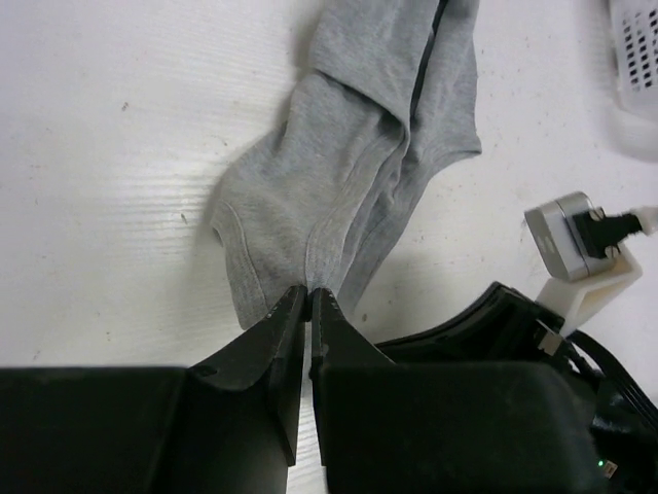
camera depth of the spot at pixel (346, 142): 26.0 cm
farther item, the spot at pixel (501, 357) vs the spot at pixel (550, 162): the spot at pixel (550, 162)
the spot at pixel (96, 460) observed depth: 2.9 cm
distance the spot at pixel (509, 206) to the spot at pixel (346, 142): 18.6 cm
